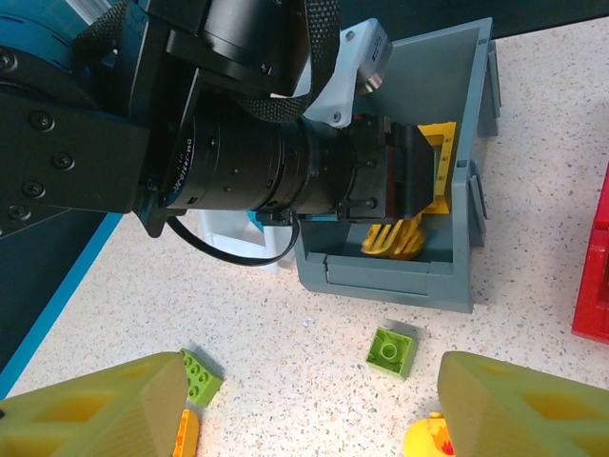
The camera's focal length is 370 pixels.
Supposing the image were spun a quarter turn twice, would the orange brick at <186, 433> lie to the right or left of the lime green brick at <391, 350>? right
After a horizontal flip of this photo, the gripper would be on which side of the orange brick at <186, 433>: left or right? left
